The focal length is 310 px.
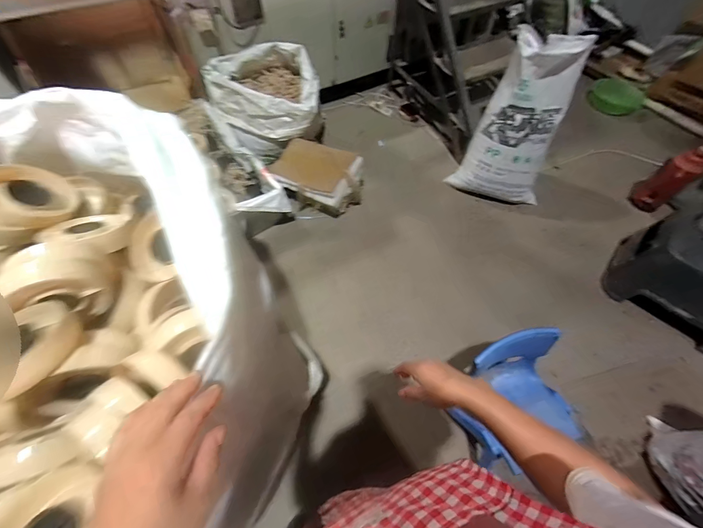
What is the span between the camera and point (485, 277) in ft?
4.88

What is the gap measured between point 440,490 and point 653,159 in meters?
2.26

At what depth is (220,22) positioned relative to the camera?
4.848 ft

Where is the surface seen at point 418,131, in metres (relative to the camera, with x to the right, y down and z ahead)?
(0.432, -0.847, 2.009)

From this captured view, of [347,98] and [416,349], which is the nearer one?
[416,349]

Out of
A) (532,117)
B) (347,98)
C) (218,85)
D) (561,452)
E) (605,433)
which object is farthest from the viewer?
(347,98)

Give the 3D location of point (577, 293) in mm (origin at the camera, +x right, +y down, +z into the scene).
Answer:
(1022, 132, 1421)

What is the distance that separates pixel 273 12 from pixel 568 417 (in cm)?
211.6

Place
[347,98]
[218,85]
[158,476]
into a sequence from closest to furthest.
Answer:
[158,476] → [218,85] → [347,98]

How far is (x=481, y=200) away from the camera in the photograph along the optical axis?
1.71m

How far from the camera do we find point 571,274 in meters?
1.46

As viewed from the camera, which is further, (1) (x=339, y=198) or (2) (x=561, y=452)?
(1) (x=339, y=198)

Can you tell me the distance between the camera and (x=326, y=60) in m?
1.87

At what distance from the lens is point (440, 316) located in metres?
1.44

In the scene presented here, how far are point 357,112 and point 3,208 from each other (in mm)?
1918

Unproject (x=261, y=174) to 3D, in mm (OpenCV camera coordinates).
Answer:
(-435, -435, 1523)

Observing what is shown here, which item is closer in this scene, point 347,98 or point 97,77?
point 97,77

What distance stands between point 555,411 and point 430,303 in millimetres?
623

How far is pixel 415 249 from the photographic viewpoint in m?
1.67

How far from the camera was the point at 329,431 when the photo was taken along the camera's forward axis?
47.44 inches

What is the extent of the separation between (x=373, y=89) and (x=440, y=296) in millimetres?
1496

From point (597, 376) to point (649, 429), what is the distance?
0.713 feet

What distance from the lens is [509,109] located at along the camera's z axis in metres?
1.42
